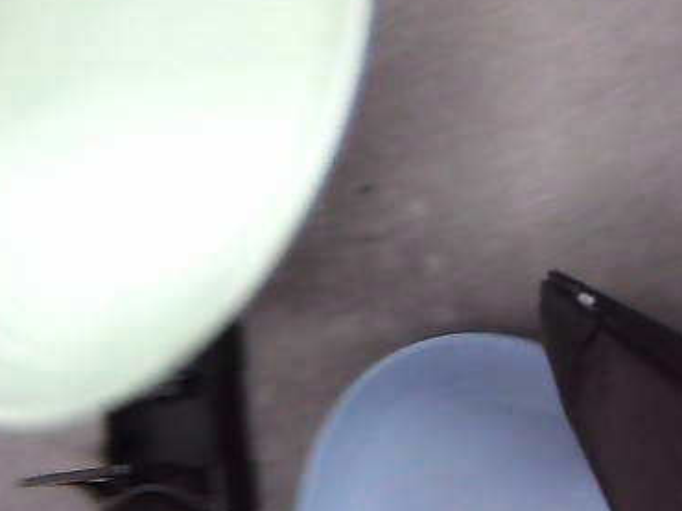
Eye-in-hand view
Tell me if the tool tip is pointed at the round pale green plate located at <118, 47> with no more than 3 centimetres of miss.
Nope.

Distance from the jaw tips to the round pale green plate located at <118, 47> along the approach axis? A rough figure will do. Say it as you would aloud.
Fifteen centimetres.

